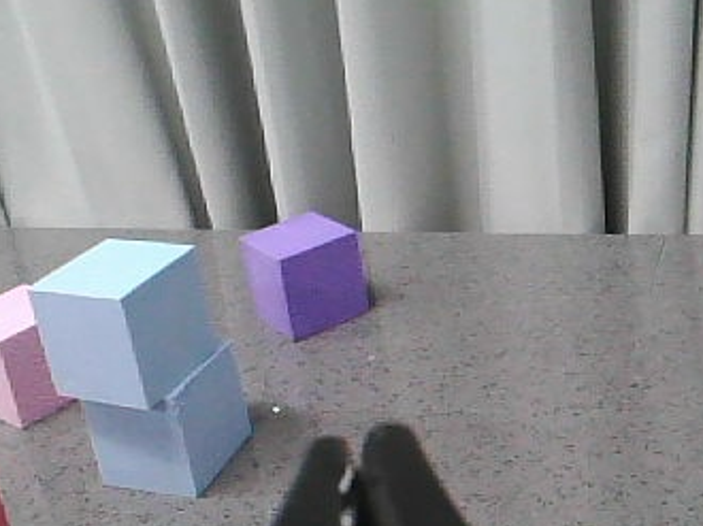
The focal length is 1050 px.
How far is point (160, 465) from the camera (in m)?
0.540
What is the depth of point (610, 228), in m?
0.801
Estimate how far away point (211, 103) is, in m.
0.872
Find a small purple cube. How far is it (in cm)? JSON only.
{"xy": [305, 271], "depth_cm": 67.6}
